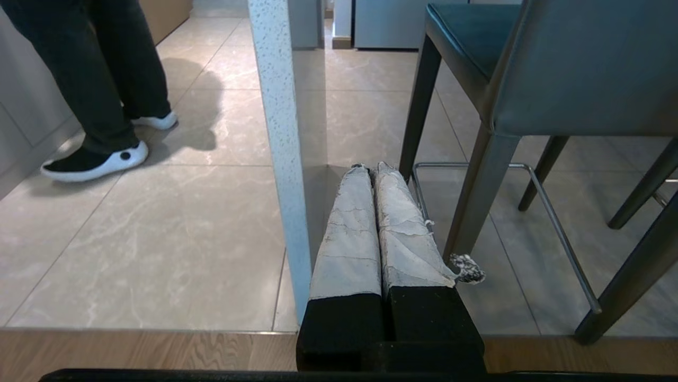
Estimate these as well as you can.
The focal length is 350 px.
**Question:** Measure the spot at (18, 33) to the spot at (643, 168), straight line. In inches, please. Roughly is fine. Say it as you would aloud.
**Answer:** eighty-six inches

**Question:** Measure the spot at (172, 81) to the spot at (538, 60), straight line. In inches, please. Roughly is fine. Say it as you would aloud.
**Answer:** seventy inches

**Question:** Measure the spot at (139, 279) to the spot at (372, 153), straight line. In inches, please. Roughly is fine. Say it as you would aloud.
**Answer:** thirty-three inches

**Question:** What's the distance to the spot at (372, 153) from the camera position, in inches? Roughly is fine. Say it as you would aloud.
**Answer:** fifty inches

